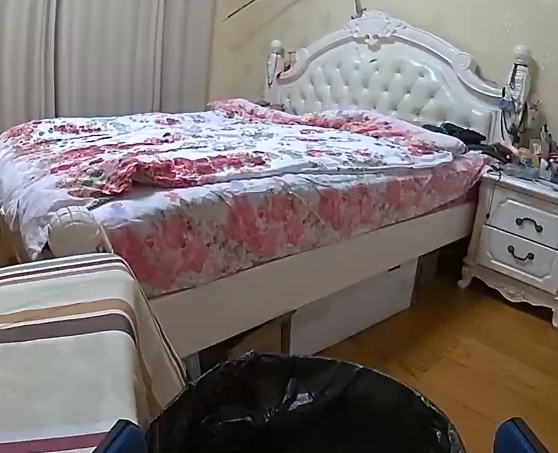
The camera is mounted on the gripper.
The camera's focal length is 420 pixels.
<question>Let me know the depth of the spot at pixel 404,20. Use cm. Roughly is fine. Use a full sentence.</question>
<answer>The z-distance from the camera to the spot at pixel 404,20 is 227 cm.</answer>
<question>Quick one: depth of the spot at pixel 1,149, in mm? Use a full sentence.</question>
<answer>Seen from the camera, the spot at pixel 1,149 lies at a depth of 1613 mm.</answer>
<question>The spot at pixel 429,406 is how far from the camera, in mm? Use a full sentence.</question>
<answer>The camera sees the spot at pixel 429,406 at a depth of 342 mm.</answer>
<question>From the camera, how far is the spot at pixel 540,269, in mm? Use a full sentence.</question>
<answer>The z-distance from the camera to the spot at pixel 540,269 is 1499 mm.</answer>
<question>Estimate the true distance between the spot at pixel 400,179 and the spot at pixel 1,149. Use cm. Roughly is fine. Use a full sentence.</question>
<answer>The real-world distance between the spot at pixel 400,179 and the spot at pixel 1,149 is approximately 168 cm.</answer>
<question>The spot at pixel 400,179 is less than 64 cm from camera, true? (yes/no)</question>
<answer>No</answer>
